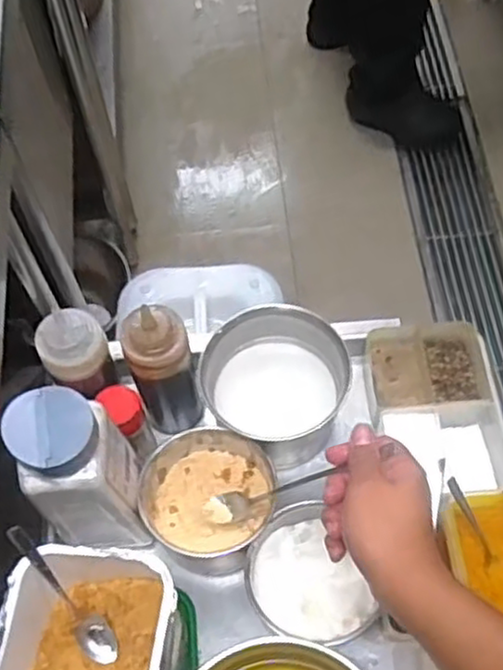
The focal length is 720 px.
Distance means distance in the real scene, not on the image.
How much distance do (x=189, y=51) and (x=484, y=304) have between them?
1083 millimetres

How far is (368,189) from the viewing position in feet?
5.88

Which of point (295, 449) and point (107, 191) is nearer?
point (295, 449)

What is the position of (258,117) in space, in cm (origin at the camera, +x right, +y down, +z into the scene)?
(2.1, -54.3, 194.8)

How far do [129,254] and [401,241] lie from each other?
61.3 cm

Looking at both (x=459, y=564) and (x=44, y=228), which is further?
(x=44, y=228)

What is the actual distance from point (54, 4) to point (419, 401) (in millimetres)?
836

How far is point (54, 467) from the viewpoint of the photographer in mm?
513

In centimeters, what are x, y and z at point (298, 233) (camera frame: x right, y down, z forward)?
(11.0, -22.5, 170.4)

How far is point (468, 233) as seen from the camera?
65.99 inches

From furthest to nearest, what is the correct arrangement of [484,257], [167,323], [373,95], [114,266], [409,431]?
[373,95]
[484,257]
[114,266]
[409,431]
[167,323]

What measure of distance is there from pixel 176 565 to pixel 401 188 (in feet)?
4.39

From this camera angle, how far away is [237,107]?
1973 mm

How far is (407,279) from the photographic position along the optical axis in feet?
5.34

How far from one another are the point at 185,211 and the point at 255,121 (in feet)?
1.13

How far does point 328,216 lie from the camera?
1735 mm

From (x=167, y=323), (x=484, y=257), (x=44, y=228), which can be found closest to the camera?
(x=167, y=323)

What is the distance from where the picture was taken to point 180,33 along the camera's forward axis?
2.12 metres

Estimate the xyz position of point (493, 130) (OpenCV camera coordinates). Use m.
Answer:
(0.576, -0.475, 1.790)

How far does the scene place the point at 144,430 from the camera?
0.68 metres

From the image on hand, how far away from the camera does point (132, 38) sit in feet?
6.77

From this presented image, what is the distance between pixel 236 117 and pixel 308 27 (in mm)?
348

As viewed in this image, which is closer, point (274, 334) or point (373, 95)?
point (274, 334)
